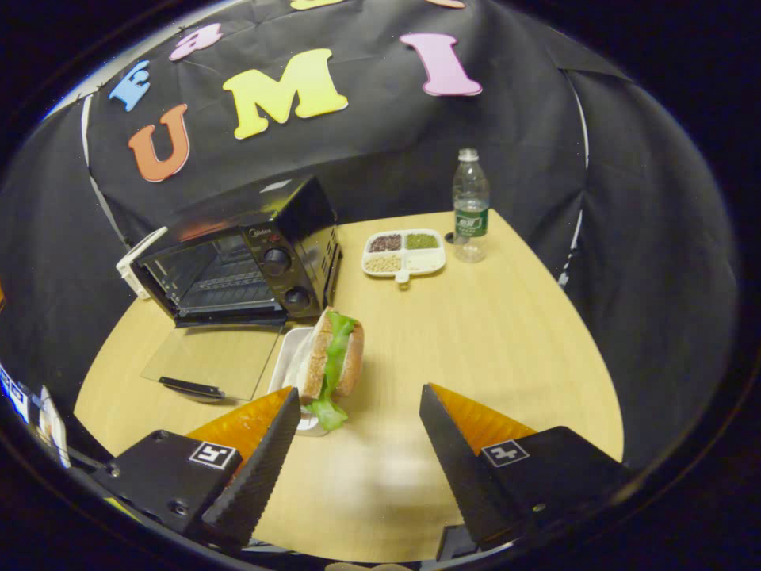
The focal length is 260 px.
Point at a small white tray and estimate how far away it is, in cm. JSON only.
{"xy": [423, 260], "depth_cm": 44.6}
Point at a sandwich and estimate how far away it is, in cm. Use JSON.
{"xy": [325, 367], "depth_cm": 19.3}
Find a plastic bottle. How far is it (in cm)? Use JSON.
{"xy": [469, 177], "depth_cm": 32.7}
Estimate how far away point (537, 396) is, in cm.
20.8
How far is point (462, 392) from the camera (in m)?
0.249
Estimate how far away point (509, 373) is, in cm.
24.5
